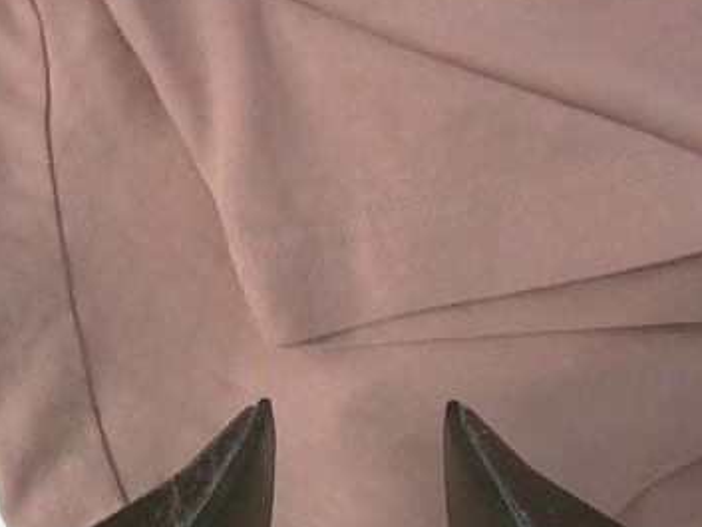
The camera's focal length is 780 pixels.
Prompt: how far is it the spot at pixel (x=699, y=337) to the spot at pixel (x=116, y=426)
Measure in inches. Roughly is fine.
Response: The distance is about 6in.

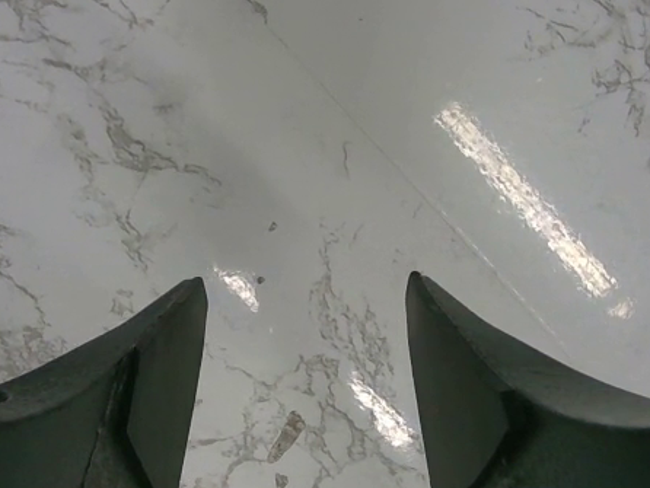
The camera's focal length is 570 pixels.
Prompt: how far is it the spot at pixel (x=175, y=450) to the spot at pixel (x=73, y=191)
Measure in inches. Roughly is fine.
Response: The distance is about 6in.

